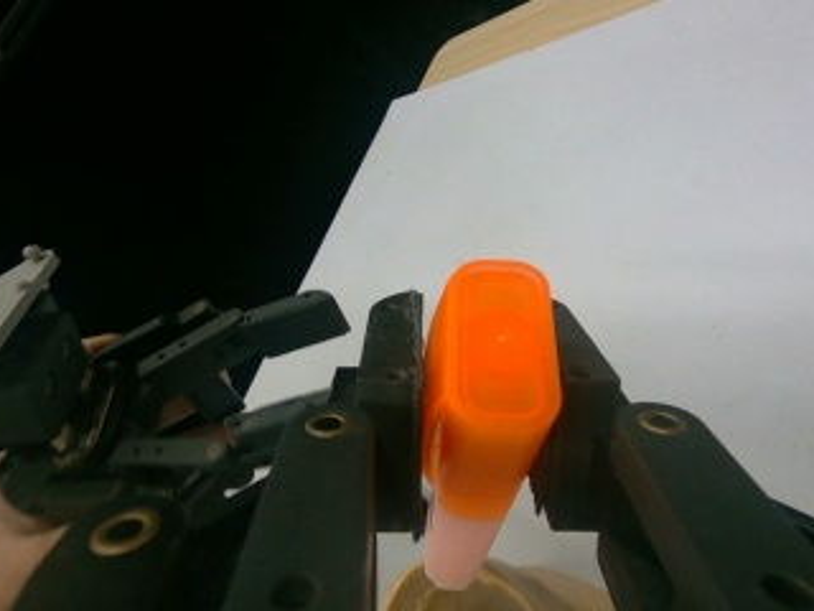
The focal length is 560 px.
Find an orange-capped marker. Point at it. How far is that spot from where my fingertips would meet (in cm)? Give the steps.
Where the fingertips would meet: at (459, 337), depth ≈ 11.2 cm
Orange-capped marker: at (489, 355), depth ≈ 7.3 cm
Forward = object depth − fingertip depth = 7.3 − 11.2 = -3.9 cm
Right of the fingertips ≈ 0.1 cm
Down from the fingertips ≈ 0.0 cm
Distance = √(forward² + right² + down²) = √((-3.9)² + 0.1² + 0.0²) = 3.9 cm
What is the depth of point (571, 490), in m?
0.08
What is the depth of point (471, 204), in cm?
40.1
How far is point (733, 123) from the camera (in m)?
0.27
